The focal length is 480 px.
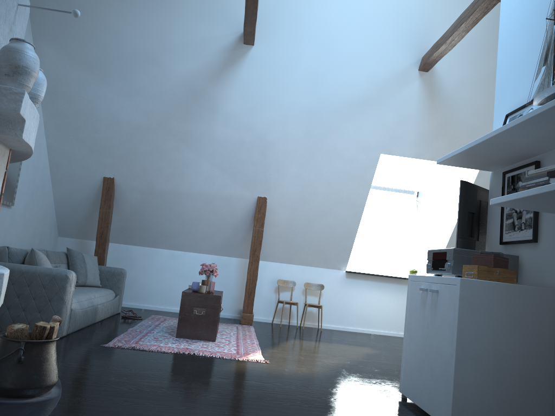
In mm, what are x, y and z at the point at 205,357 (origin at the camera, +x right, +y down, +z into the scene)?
(-643, 1326, 4269)

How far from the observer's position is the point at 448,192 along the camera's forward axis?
303 inches

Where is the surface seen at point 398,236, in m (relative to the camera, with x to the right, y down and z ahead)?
(6.14, 1.47, 24.35)

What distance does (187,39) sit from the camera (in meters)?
5.81

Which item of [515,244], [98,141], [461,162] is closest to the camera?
[515,244]

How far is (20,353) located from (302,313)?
17.6 ft

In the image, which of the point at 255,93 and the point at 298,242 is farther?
the point at 298,242

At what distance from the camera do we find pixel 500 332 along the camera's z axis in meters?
2.88

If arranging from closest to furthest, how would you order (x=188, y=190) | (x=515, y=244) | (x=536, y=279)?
(x=536, y=279), (x=515, y=244), (x=188, y=190)

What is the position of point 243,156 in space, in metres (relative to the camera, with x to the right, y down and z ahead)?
(-0.47, -0.71, 6.68)

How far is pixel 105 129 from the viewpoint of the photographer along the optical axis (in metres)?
6.47

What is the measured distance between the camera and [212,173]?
22.4 feet

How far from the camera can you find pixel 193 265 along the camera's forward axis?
7.61 m

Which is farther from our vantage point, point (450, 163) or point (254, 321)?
point (254, 321)

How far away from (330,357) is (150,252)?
12.2ft

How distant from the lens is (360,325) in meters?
7.74

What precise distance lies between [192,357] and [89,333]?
4.14 feet

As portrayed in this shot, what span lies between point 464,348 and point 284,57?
4.21 m

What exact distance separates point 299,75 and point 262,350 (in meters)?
3.35

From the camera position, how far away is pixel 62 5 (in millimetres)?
5600

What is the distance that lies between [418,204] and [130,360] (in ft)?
38.2

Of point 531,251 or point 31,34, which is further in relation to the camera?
point 31,34

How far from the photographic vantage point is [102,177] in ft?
22.6
